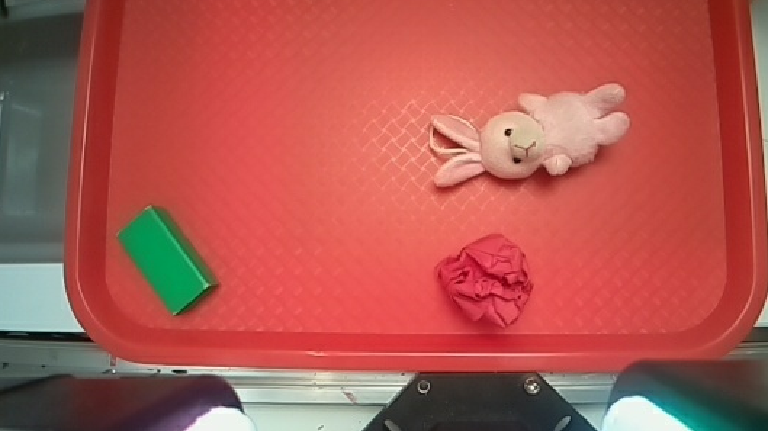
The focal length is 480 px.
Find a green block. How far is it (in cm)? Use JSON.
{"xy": [167, 259], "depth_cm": 27.7}
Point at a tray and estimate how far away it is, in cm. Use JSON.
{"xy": [404, 347], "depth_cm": 27.1}
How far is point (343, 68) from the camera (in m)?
0.292
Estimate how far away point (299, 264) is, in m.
0.284
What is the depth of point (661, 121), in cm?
28.5
